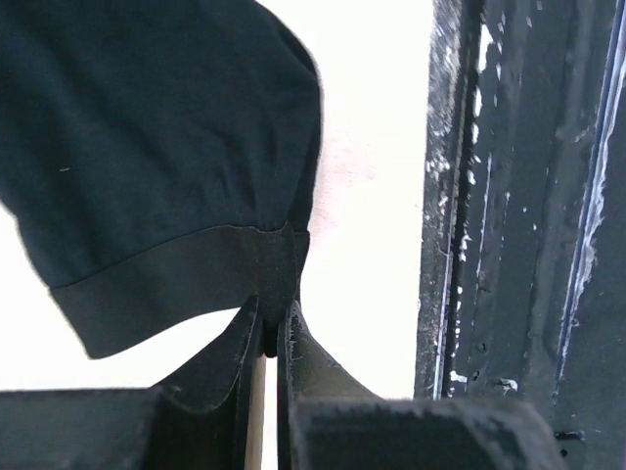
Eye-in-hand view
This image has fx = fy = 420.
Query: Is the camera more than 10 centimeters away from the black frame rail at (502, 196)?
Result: yes
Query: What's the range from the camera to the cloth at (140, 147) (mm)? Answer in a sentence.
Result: From the viewpoint of this photo, the cloth at (140, 147) is 184 millimeters away.
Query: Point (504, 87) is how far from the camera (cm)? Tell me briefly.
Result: Looking through the camera, point (504, 87) is about 19.6 centimeters away.
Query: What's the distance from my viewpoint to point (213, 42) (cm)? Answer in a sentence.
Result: The estimated depth of point (213, 42) from the camera is 17.6 centimeters.
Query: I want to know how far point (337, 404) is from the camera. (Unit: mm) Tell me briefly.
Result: Point (337, 404) lies at roughly 33 millimeters from the camera.
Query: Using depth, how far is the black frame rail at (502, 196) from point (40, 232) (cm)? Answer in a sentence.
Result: The vector from the black frame rail at (502, 196) to point (40, 232) has a length of 22.0 centimeters.
